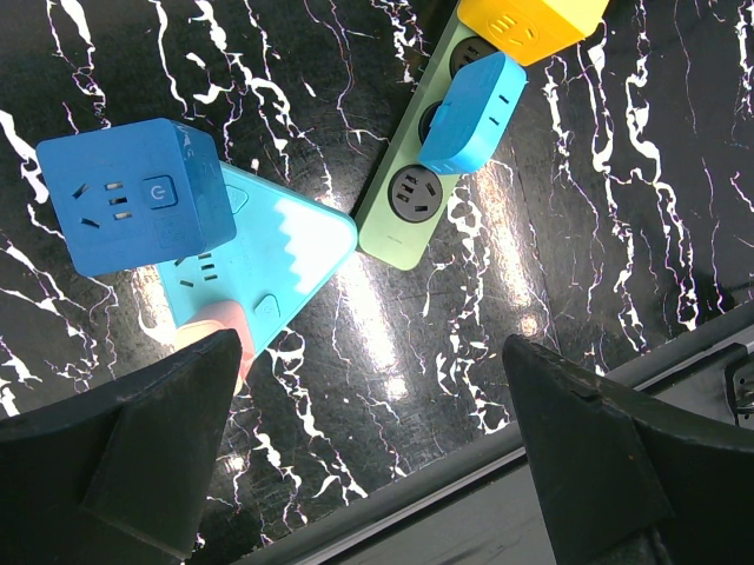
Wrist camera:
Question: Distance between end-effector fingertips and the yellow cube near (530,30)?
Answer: Approximately 21.6 cm.

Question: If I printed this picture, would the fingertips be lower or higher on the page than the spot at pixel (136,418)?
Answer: The fingertips are higher in the picture.

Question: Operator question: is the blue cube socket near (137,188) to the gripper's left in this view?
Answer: Yes.

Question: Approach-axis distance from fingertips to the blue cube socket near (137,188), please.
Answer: The blue cube socket near (137,188): 7.4 cm.

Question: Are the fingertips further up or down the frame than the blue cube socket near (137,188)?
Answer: The fingertips are further down in the frame.

